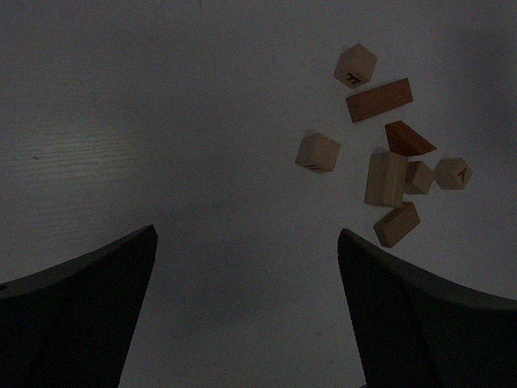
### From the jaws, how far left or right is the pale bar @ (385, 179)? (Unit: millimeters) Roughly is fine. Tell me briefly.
Estimate: 146 mm right.

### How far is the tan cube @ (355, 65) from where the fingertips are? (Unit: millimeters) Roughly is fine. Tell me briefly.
Roughly 259 mm.

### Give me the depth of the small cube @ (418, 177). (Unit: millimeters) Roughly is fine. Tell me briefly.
368 mm from the camera.

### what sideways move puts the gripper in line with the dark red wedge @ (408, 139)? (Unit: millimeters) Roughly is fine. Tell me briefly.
Close to 180 mm right.

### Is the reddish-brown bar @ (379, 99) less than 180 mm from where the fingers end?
No.

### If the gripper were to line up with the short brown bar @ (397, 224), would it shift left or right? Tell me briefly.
Looks like right.

